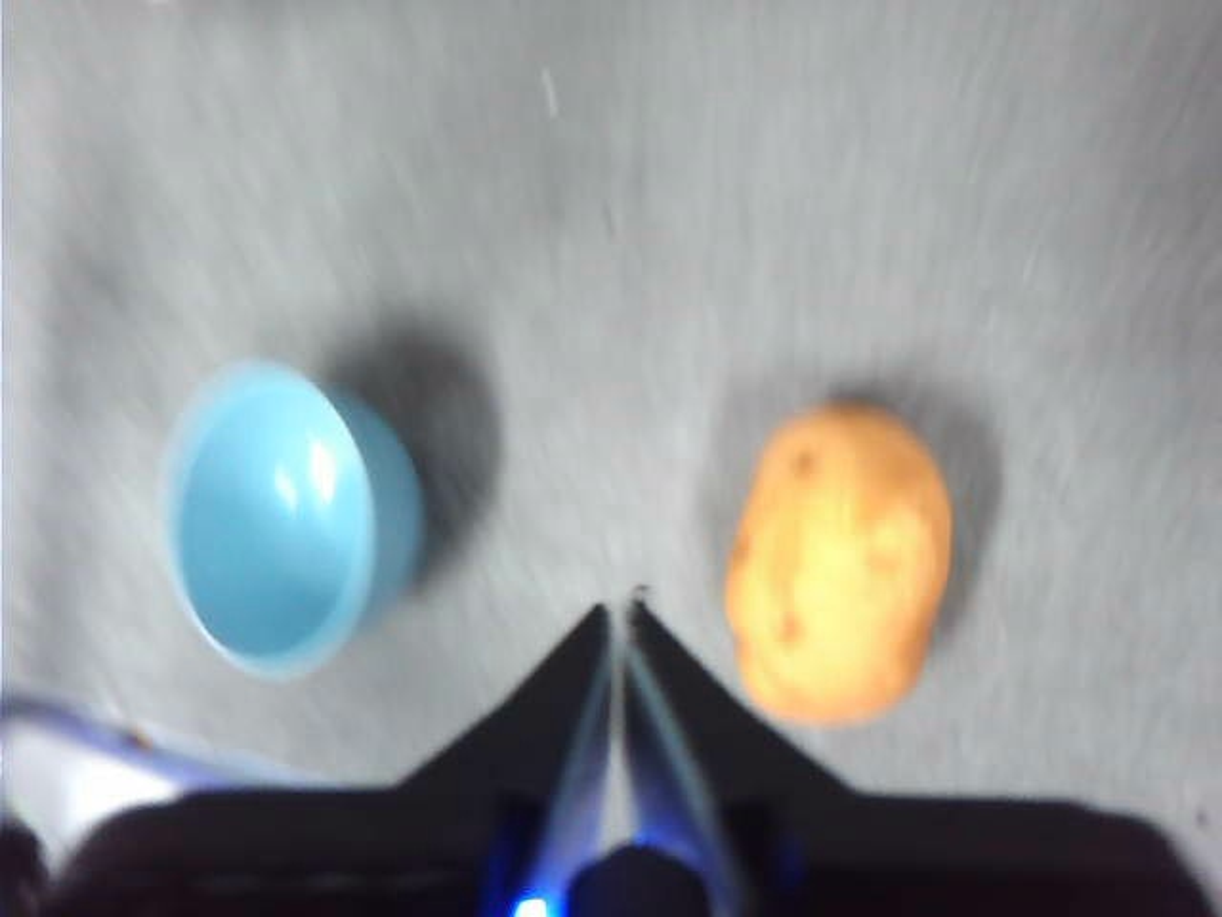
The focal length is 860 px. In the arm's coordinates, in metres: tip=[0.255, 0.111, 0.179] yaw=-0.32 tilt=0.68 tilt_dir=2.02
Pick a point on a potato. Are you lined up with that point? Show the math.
Potato: pixel (839, 562)
Where the gripper would land if it went straight down: (835, 589)
Error right in the picture ≈ 0.001 m
Error up in the picture ≈ 0.007 m
Picture right, in the arm's axes = (cos(yaw), sin(yaw)) = (cos(-0.32), sin(-0.32)) = (0.949, -0.315)
Picture up, in the arm's axes = (-sin(yaw), cos(yaw)) = (0.315, 0.949)
Move = error right × picture right + error up × picture up = 0.001 × (0.949, -0.315) + 0.007 × (0.315, 0.949) = (0.003, 0.006) m
New position = tip + move = (0.255, 0.111) + (0.003, 0.006) = (0.258, 0.117) m
Distance to move = √(0.003² + 0.006²) = 0.007 m
Lined up (within 0.02 m)? 0.007 < 0.02, so yes
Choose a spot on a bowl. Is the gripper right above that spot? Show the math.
Bowl: pixel (287, 518)
Where the gripper would land if it went straight down: (835, 589)
Error right in the picture ≈ -0.269 m
Error up in the picture ≈ 0.020 m
Picture right, in the arm's axes = (cos(yaw), sin(yaw)) = (cos(-0.32), sin(-0.32)) = (0.949, -0.315)
Picture up, in the arm's axes = (-sin(yaw), cos(yaw)) = (0.315, 0.949)
Move = error right × picture right + error up × picture up = -0.269 × (0.949, -0.315) + 0.020 × (0.315, 0.949) = (-0.249, 0.104) m
New position = tip + move = (0.255, 0.111) + (-0.249, 0.104) = (0.006, 0.215) m
Distance to move = √((-0.249)² + 0.104²) = 0.270 m
Lined up (within 0.02 m)? 0.270 ≥ 0.02, so no
